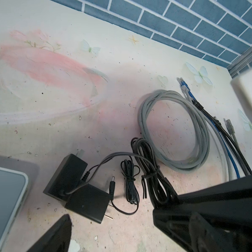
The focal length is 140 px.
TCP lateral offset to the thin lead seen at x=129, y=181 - Right: 0.003 m.
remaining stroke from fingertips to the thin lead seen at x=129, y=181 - 0.114 m.
